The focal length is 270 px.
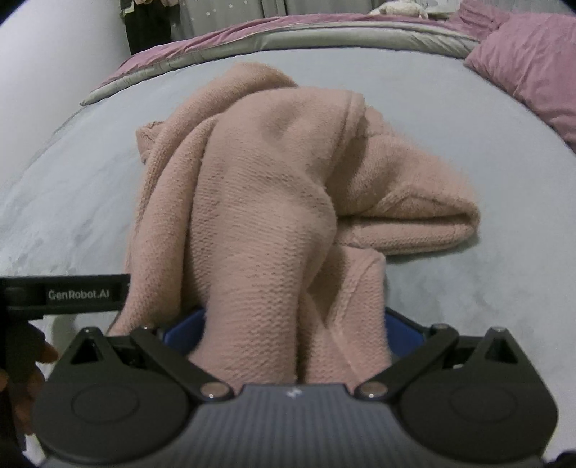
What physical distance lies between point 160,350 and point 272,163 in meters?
0.097

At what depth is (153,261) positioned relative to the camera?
0.119 m

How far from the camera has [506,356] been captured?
0.209ft

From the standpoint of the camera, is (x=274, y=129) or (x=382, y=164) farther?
(x=382, y=164)

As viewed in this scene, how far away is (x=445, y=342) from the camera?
0.249ft

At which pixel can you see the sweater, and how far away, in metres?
(273, 202), 0.121 metres

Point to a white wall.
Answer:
(54, 71)

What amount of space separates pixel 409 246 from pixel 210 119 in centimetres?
16.6

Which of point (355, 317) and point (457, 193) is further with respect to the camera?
point (457, 193)

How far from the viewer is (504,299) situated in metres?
0.152

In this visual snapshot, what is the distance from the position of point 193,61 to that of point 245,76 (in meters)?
0.911

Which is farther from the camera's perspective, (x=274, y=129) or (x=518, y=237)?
(x=518, y=237)

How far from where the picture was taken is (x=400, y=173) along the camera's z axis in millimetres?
188

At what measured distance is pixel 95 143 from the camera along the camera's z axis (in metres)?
0.469

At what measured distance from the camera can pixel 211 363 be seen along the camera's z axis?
0.085 metres

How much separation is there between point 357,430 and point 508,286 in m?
0.194

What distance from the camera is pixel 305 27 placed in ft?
2.171

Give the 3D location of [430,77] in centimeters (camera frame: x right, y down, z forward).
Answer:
(30.9, -38.6, 45.3)

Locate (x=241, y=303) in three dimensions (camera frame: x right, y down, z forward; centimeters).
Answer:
(-1.9, 2.0, 9.4)
